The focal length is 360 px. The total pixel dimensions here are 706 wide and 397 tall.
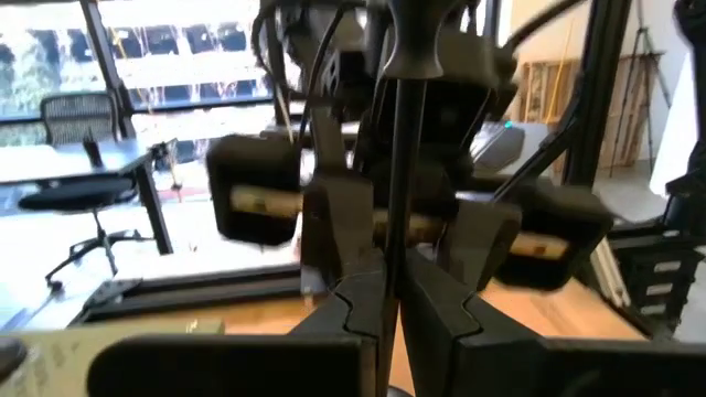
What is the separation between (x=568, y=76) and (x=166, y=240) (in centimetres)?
325.1

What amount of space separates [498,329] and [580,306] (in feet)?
1.715

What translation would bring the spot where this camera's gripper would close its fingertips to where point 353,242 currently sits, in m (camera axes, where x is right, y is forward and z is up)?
(-0.011, 0.046, 0.002)

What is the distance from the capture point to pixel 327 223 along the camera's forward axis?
15.9 centimetres

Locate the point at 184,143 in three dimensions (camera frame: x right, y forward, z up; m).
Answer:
(-1.408, 2.918, 0.477)

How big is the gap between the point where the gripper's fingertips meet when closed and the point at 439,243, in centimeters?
7.8

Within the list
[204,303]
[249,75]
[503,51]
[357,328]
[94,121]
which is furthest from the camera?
[249,75]

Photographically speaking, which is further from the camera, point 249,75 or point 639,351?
point 249,75

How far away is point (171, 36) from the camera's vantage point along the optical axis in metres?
2.661

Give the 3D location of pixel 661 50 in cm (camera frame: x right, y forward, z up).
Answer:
(255.8, 296.5, 127.4)

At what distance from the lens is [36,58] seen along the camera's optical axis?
252.3cm

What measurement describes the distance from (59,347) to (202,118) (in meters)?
2.920

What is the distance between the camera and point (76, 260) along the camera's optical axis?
7.570ft

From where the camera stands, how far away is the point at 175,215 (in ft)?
8.741

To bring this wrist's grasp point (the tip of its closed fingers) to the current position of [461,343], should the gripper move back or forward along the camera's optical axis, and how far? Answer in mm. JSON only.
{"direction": "back", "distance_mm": 54}

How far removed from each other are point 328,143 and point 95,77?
3.263m

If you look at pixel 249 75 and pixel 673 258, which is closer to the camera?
pixel 673 258

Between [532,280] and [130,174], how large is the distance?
238.1 centimetres

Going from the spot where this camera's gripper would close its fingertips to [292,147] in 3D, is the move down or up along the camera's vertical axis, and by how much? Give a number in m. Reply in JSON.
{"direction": "up", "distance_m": 0.044}

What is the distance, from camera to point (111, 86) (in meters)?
2.645

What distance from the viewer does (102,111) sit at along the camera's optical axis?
2375 millimetres

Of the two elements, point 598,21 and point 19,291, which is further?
point 19,291

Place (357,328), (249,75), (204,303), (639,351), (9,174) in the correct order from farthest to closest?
1. (249,75)
2. (9,174)
3. (204,303)
4. (357,328)
5. (639,351)

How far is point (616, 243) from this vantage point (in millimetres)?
587

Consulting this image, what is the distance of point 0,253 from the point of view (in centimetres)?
247.0

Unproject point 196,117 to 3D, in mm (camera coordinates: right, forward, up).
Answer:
(-1293, 2883, 686)

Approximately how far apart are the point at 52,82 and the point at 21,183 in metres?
1.592
